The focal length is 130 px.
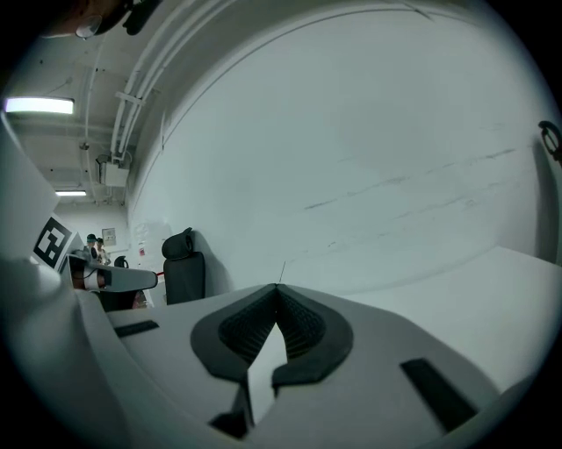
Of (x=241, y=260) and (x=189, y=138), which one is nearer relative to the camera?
(x=241, y=260)

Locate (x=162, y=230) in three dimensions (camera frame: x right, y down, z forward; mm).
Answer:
(-988, 77, 900)

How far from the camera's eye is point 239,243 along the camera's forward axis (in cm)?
57.3

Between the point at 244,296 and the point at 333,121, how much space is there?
1.722 feet

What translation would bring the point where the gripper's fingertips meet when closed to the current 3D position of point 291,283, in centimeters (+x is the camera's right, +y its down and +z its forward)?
(5.0, 18.1, 36.1)

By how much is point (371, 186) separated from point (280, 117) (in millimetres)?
425

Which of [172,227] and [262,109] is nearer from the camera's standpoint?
[262,109]

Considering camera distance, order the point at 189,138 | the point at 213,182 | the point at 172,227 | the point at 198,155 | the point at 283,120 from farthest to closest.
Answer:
the point at 172,227 > the point at 189,138 > the point at 198,155 > the point at 213,182 > the point at 283,120

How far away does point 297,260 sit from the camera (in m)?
0.453

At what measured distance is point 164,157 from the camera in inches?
40.09

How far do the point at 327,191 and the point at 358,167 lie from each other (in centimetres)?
12.1

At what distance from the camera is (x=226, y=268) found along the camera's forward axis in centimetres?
62.5

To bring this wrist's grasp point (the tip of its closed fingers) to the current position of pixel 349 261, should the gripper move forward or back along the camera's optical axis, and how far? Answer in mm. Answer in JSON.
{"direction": "forward", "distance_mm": 268}

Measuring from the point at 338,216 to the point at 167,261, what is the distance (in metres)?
1.054

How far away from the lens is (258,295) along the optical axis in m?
0.093

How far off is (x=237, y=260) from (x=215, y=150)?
1.926 feet

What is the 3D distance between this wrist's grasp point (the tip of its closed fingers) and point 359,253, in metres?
0.358

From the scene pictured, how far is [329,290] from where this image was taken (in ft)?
1.322

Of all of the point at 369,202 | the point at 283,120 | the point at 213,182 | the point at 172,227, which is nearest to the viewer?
the point at 369,202

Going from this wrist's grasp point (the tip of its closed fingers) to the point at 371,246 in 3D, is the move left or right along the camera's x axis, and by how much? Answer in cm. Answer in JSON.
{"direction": "right", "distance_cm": 27.7}

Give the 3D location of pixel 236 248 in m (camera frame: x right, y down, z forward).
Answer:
(-0.196, 0.126, 0.583)

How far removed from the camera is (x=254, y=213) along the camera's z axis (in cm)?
52.8

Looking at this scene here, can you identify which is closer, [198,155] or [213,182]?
[213,182]

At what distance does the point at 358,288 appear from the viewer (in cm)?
36.0

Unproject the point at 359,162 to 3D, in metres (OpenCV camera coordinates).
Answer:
(0.241, -0.177, 0.347)

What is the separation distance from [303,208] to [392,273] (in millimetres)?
352

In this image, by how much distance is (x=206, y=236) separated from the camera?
685 millimetres
